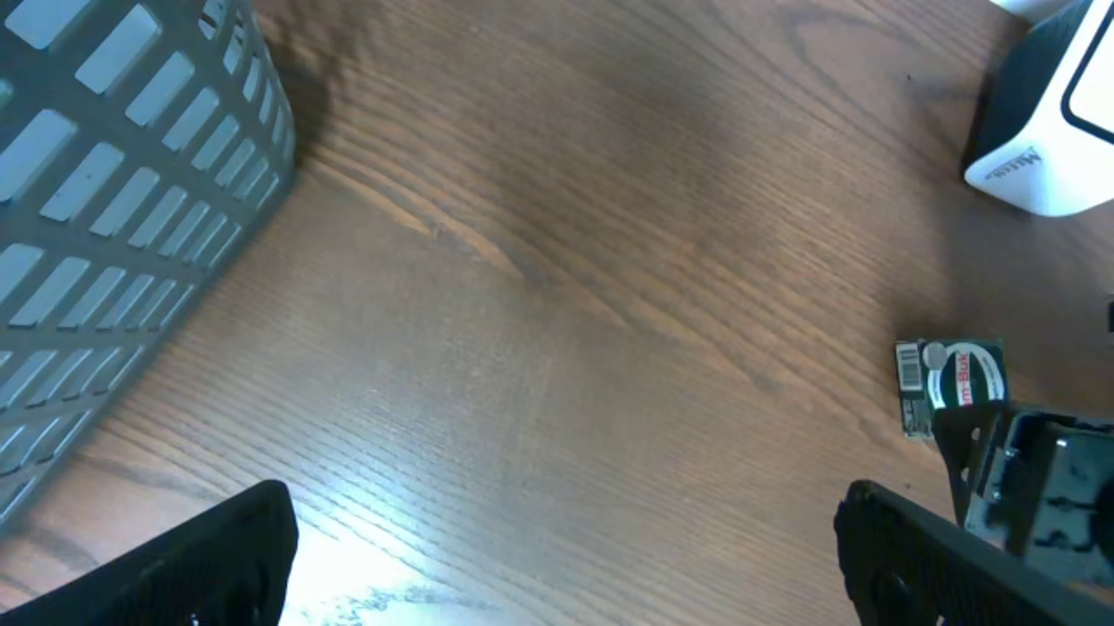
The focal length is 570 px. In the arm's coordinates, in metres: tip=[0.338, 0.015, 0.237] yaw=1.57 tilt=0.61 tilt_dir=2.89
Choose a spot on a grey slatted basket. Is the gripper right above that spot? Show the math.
Grey slatted basket: pixel (148, 119)
Spot straight below the gripper: (485, 426)
Error right in the image ≈ -0.114 m
Error up in the image ≈ 0.103 m
Image right, in the arm's axes = (cos(yaw), sin(yaw)) = (cos(1.57), sin(1.57)) = (0.001, 1.000)
Image up, in the arm's axes = (-sin(yaw), cos(yaw)) = (-1.000, 0.001)
Move = error right × image right + error up × image up = -0.114 × (0.001, 1.000) + 0.103 × (-1.000, 0.001) = (-0.103, -0.114) m
Target = tip + move = (0.338, 0.015) + (-0.103, -0.114) = (0.235, -0.099) m
Distance to move = √((-0.103)² + (-0.114)²) = 0.154 m
Lined up (within 0.02 m)? 0.154 ≥ 0.02, so no
